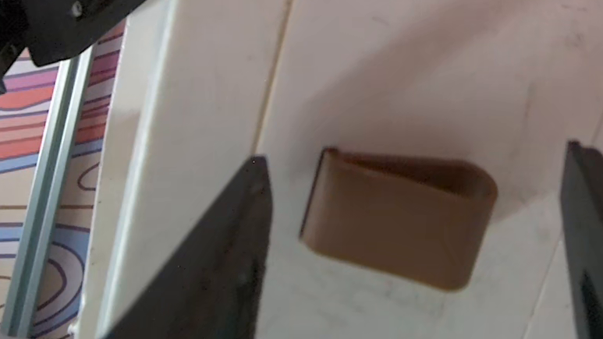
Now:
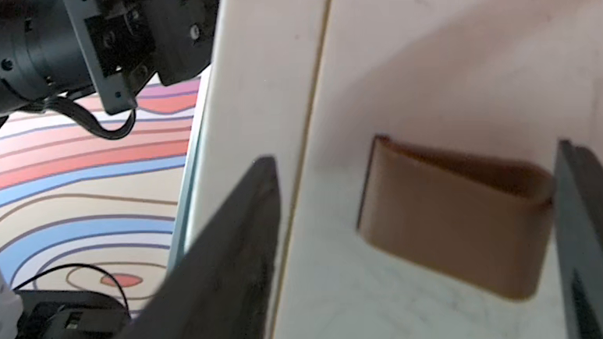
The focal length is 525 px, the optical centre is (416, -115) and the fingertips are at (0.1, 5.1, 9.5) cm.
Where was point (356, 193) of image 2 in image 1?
[301, 204]
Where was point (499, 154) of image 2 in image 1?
[439, 155]
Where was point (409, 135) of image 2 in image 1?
[357, 145]
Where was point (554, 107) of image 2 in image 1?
[492, 111]
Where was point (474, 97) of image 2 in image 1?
[420, 105]
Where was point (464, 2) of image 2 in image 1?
[419, 19]
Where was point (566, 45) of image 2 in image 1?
[507, 56]
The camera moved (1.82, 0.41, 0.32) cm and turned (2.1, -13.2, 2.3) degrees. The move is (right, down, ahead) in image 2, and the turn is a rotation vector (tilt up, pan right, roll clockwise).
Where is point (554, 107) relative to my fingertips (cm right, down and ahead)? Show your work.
Same point in image 1: (492, 111)
Lens distortion: small
With the camera's turn undone = (492, 111) rotated by (-2.1, 13.2, -2.3) degrees = (635, 144)
Parallax in x = 635 - 554 = 81 px
Pixels from centre = 635 - 416 = 219 px
Depth = (focal length × move right - pixels from centre × move ahead) / parallax = (525 × 1.82 - 219 × 0.32) / 81 = (955.5 - 70.08) / 81 = 885.42 / 81 = 10.9 cm
Right of the camera ≈ 2.9 cm
Down from the camera ≈ 4.3 cm
Offset = (right, down, depth) - fingertips = (2.9, 4.3, 10.9) - (0.1, 5.1, 9.5) = (2.8, -0.8, 1.4) cm
Is that point where the fingertips would close? no
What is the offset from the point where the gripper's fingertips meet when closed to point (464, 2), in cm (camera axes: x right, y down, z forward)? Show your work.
Same point in image 1: (419, 19)
Lens distortion: small
With the camera's turn undone = (419, 19) rotated by (-2.1, 13.2, -2.3) degrees = (549, 41)
Parallax in x = 549 - 464 = 85 px
Pixels from centre = 549 - 416 = 133 px
Depth = (focal length × move right - pixels from centre × move ahead) / parallax = (525 × 1.82 - 133 × 0.32) / 85 = (955.5 - 42.56) / 85 = 912.94 / 85 = 10.7 cm
Right of the camera ≈ 1.0 cm
Down from the camera ≈ 2.2 cm
Offset = (right, down, depth) - fingertips = (1.0, 2.2, 10.7) - (0.1, 5.1, 9.5) = (0.9, -2.9, 1.2) cm
Is that point where the fingertips would close? no
